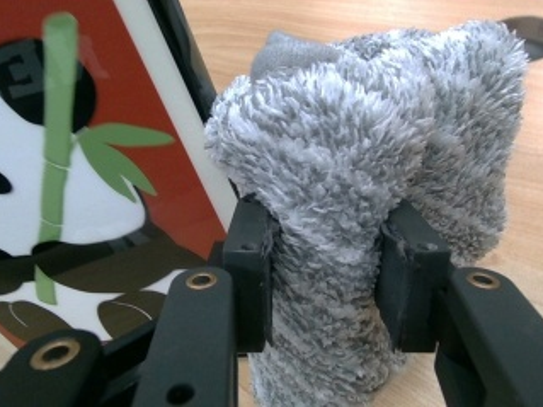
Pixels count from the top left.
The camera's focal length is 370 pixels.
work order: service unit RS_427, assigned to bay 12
[request] Straight-line distance, the spot at pixel (99,123) to the cloth at (373,169), in centimeters?
[reply] 8.0 cm
[request] Camera-to-spot at pixel (99,123) range, in centimeters?
[reply] 11.0 cm
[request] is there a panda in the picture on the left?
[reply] yes, there is
[request] I want the one farther from the camera, the spot at pixel (325,338) or the spot at pixel (542,130).
[reply] The spot at pixel (542,130)
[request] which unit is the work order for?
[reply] RS_427
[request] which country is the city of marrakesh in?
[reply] marrakesh is in morocco.
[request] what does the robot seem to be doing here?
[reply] gripping a fuzzy grey cloth
[request] Tell me how far into the scene the spot at pixel (395,208) sits, measured from the camera. Give it in centimeters.
[reply] 8.7 cm
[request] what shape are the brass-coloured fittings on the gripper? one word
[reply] round
